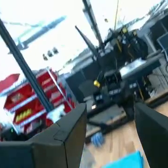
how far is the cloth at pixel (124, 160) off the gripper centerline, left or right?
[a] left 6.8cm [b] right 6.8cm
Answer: [b] right 6.8cm
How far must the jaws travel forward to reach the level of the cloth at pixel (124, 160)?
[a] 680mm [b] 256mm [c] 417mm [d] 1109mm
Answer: [b] 256mm
